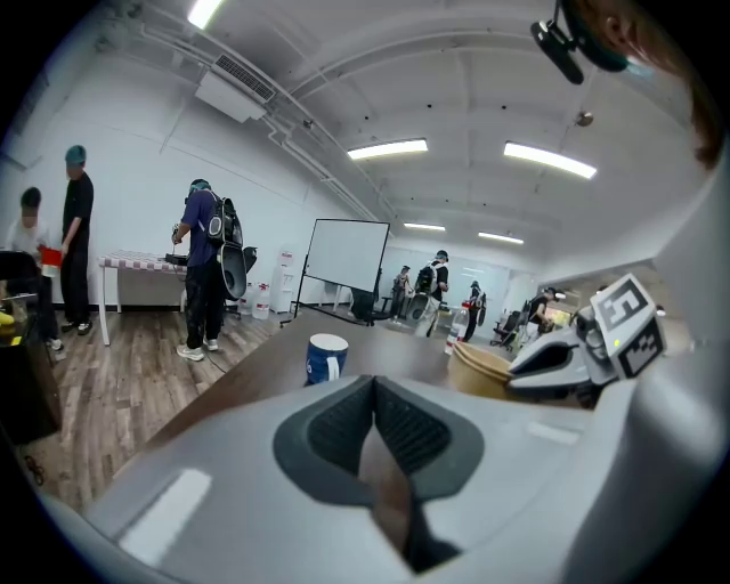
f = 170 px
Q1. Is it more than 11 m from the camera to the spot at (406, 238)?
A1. no

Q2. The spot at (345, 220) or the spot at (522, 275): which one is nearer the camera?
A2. the spot at (345, 220)

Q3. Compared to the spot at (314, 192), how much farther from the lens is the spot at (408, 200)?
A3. 1.80 m

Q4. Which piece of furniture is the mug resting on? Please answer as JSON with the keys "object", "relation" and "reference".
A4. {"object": "mug", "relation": "on", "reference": "table"}

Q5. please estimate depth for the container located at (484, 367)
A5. 0.19 m

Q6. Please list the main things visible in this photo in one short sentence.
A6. The photo shows a mug, a tan bowl-like container, a bottle, a whiteboard, tables, chairs, ceiling lights, grippers and several people.

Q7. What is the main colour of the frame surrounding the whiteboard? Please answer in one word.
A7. Black

